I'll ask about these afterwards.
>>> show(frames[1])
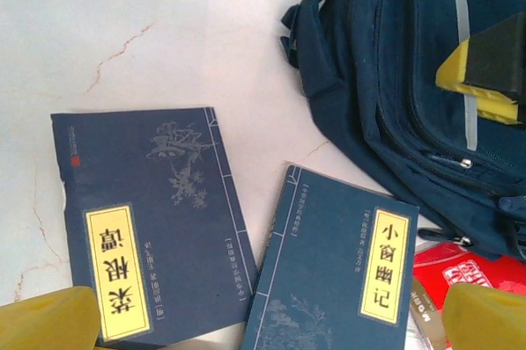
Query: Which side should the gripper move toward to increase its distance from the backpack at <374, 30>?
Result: Left.
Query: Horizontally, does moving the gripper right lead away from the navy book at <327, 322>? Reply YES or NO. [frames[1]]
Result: NO.
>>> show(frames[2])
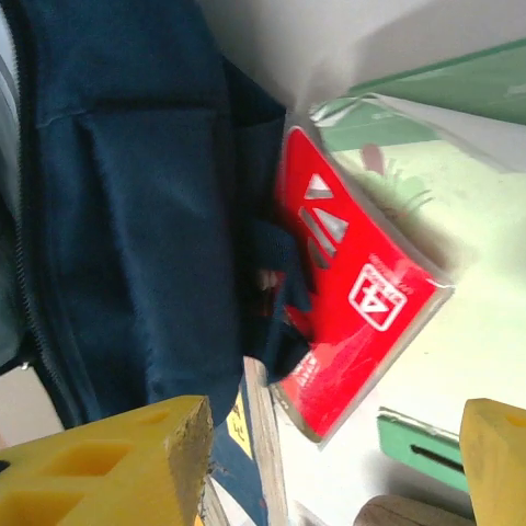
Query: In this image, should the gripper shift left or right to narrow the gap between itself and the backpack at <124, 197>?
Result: Left.
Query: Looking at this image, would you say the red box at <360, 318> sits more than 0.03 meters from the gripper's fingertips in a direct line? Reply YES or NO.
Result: YES.
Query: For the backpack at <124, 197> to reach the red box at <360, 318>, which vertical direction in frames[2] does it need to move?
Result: Down.
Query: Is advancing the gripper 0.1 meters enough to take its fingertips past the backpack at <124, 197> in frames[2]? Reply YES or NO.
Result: YES.
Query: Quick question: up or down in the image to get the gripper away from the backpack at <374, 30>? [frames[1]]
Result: Down.
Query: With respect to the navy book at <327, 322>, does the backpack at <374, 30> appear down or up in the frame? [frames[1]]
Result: Up.
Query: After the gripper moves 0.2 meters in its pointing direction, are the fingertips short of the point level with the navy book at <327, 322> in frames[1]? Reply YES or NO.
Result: NO.
